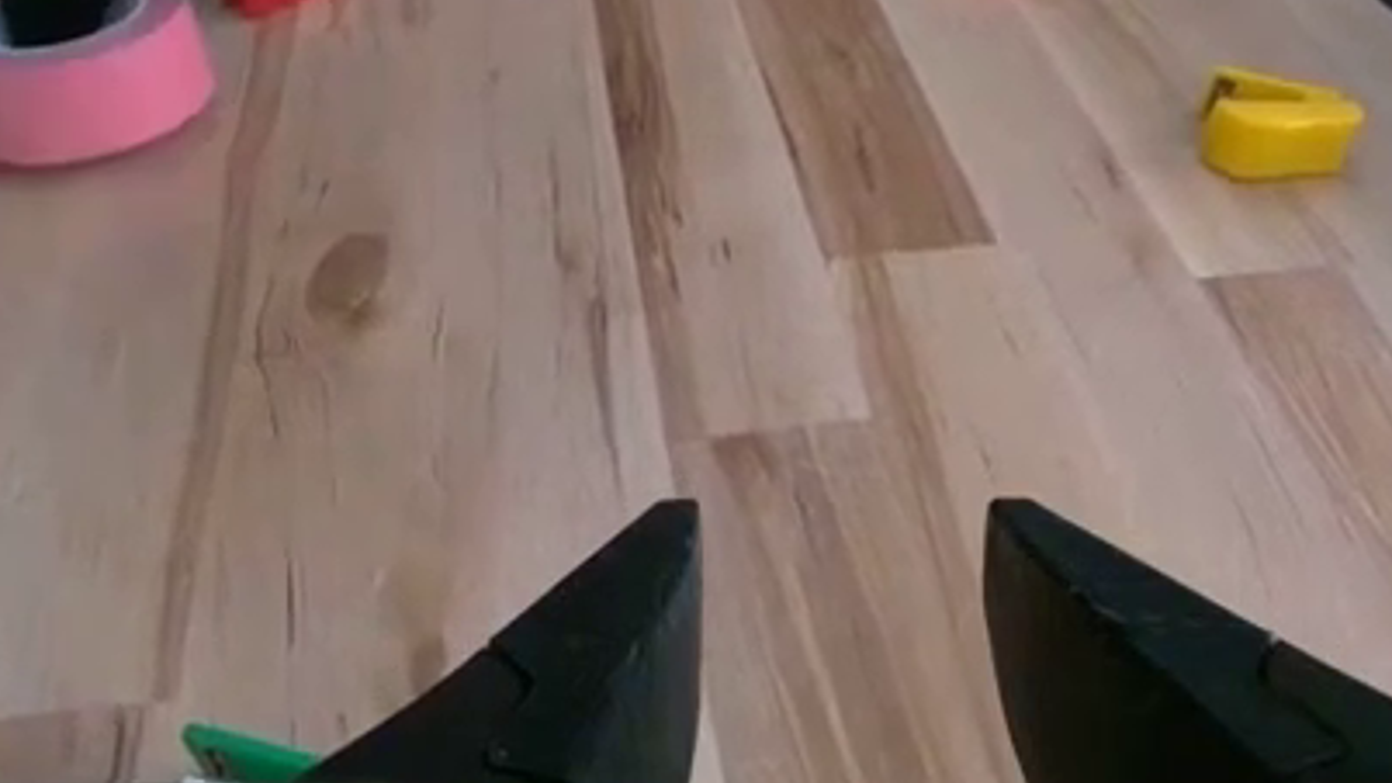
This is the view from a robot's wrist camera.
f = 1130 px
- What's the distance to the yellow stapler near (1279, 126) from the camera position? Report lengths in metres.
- 0.290 metres
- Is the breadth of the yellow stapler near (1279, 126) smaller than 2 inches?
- Yes
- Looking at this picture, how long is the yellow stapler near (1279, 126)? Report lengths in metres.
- 0.039 metres
